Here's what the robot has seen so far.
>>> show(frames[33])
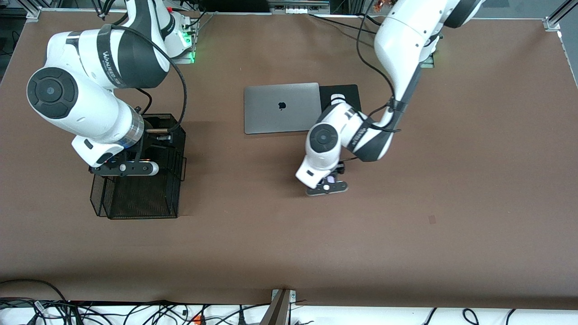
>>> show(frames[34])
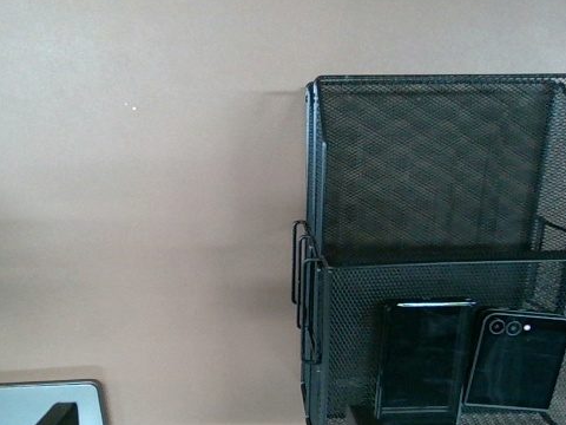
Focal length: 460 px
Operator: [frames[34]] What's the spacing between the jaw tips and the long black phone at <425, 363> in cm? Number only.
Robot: 25.5
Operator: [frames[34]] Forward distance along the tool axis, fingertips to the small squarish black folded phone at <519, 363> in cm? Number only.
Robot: 19.1
